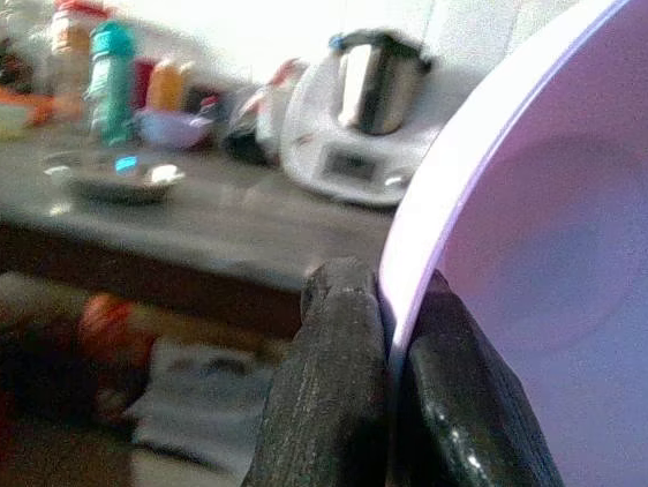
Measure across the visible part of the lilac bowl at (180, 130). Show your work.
True size: about 13.7 cm
Edge pixels: (137, 126), (207, 134)
Size in the image = sqrt((207 - 137)^2 + (134 - 126)^2) = 70 px
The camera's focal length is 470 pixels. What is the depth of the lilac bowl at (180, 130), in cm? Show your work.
Distance from the camera = focal length * true size / size in the image = 470 * 13.7 / 70 = 92.0 cm
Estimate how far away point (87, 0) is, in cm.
100.8
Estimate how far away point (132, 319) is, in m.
1.048
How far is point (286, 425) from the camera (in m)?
0.058
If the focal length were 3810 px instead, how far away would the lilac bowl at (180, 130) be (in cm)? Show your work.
Distance from the camera = focal length * true size / size in the image = 3810 * 13.7 / 70 = 745.7 cm
